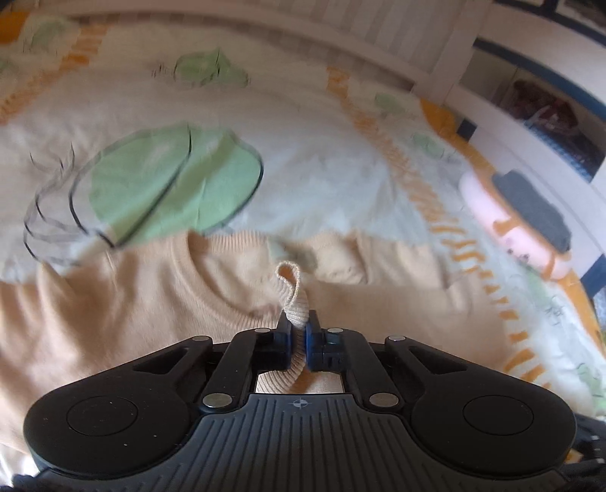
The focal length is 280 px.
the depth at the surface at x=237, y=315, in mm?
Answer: It's 194 mm away.
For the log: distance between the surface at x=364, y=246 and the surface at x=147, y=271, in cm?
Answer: Around 20.4 cm, point to point.
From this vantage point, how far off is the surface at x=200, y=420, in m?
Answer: Roughly 0.053 m.
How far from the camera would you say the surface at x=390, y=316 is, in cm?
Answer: About 22.8 cm from the camera.
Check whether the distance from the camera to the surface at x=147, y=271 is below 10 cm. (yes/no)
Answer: No
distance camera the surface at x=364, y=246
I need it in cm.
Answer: 28.2 cm, roughly.
